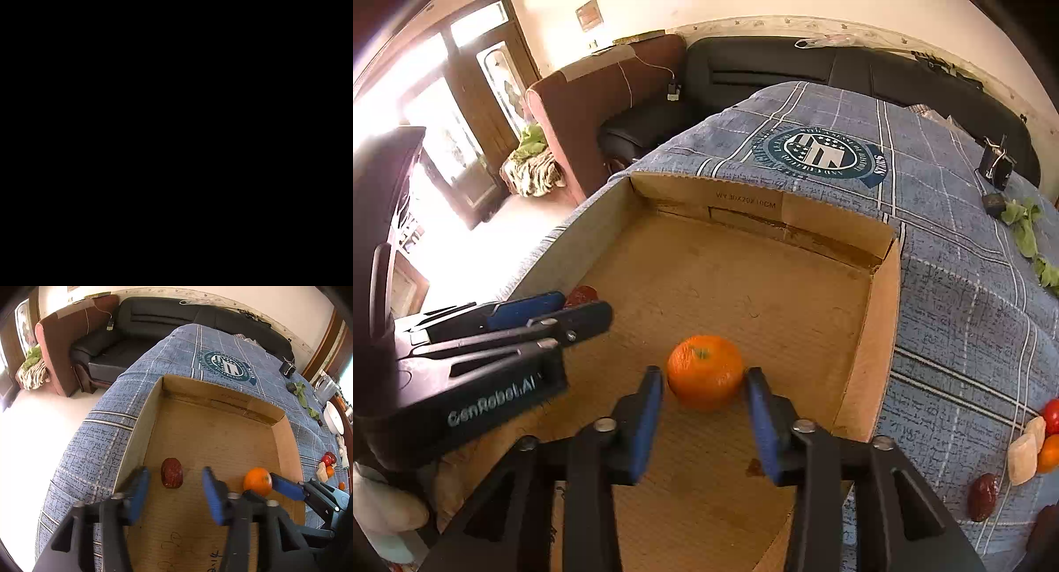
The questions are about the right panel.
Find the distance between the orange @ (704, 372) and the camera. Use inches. Around 4.2 inches.
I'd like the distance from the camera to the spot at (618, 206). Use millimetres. Depth: 199 millimetres.
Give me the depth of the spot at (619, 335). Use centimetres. It's about 15.9 centimetres away.
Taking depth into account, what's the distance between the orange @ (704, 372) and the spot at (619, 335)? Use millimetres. ~73 millimetres
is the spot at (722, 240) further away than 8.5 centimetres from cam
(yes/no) Yes.
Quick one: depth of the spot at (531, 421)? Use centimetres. It's roughly 13.5 centimetres from the lens.
